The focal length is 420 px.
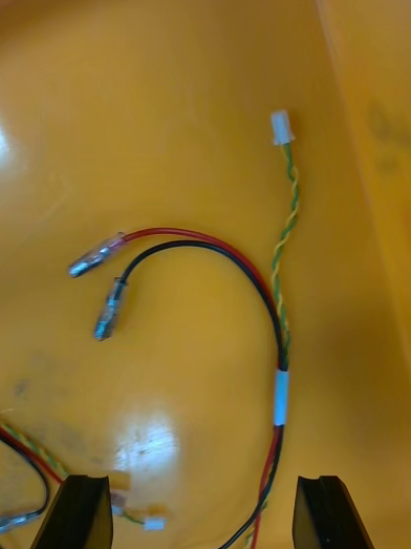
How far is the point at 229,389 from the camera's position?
15.2cm

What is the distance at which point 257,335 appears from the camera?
0.14 m

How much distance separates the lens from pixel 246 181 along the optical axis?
128 millimetres

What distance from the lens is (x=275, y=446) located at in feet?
0.53

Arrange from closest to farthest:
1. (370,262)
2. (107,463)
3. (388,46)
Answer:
(388,46) < (370,262) < (107,463)

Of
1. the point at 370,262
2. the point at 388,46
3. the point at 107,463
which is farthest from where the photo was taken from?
the point at 107,463

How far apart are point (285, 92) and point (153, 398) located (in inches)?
4.43

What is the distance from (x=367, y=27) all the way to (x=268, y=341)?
0.324 feet

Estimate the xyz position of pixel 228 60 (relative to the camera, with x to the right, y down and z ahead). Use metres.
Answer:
(0.006, -0.060, 0.117)

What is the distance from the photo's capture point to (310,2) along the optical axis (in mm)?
112

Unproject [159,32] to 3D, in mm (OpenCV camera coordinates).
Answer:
(-13, -67, 115)

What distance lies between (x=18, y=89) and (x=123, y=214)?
46 mm

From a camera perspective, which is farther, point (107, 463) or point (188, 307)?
point (107, 463)

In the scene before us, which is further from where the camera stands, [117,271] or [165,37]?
[117,271]

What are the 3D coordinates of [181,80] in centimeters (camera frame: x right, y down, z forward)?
(-0.7, -5.5, 11.9)

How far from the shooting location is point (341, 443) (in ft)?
0.53

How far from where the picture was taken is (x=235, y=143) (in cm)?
12.4

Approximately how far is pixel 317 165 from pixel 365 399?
8.8 cm

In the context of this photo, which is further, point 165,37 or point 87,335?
point 87,335

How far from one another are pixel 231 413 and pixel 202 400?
0.01m

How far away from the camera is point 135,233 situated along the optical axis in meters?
0.13

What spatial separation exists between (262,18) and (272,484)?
166mm

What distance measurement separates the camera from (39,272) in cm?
13.8
